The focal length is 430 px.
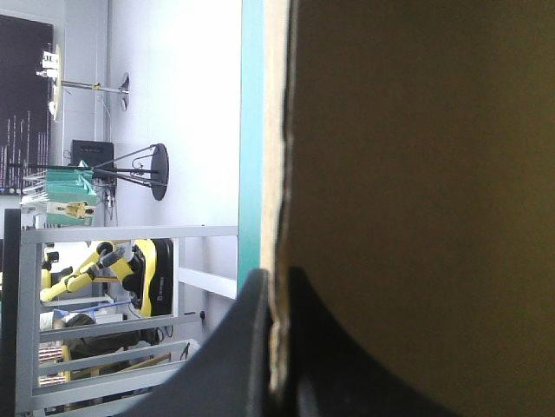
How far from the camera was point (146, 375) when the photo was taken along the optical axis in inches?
62.08

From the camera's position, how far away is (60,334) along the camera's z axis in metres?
2.21

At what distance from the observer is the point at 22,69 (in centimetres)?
393.8

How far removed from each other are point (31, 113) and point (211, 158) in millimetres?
2490

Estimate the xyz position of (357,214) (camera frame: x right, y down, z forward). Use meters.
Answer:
(0.025, 0.008, 0.130)

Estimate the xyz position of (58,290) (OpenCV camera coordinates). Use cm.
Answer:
(-133.8, 64.3, 268.5)

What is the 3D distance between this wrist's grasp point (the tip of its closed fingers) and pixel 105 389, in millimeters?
1634

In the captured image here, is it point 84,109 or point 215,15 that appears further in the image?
point 84,109

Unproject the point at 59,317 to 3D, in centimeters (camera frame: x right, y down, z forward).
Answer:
(-141.5, 86.1, 285.4)

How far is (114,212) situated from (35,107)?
1187 mm

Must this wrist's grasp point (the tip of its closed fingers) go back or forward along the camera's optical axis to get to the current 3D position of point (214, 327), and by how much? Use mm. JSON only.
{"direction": "forward", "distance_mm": 2266}

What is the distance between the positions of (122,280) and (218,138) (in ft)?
4.34

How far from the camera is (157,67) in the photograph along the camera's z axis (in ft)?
10.67

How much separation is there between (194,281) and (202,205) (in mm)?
436

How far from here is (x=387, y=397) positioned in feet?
0.20

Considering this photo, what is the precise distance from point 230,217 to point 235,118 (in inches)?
19.87

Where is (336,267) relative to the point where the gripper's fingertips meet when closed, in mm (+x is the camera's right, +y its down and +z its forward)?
(17, -8, 8)

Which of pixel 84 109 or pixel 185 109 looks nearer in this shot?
pixel 185 109

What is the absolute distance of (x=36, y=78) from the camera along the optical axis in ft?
13.08

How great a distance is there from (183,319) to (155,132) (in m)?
1.44

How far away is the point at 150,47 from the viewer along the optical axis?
11.173ft

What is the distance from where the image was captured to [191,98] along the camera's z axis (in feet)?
8.80

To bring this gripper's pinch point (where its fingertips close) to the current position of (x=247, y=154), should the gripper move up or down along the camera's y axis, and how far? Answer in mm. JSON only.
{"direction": "up", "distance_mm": 73}

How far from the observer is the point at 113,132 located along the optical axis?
14.273 feet

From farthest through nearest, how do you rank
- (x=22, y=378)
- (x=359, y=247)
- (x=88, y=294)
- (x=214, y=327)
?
(x=88, y=294)
(x=214, y=327)
(x=22, y=378)
(x=359, y=247)

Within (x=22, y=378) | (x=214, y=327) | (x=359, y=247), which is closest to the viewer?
(x=359, y=247)

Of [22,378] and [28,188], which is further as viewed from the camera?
[28,188]
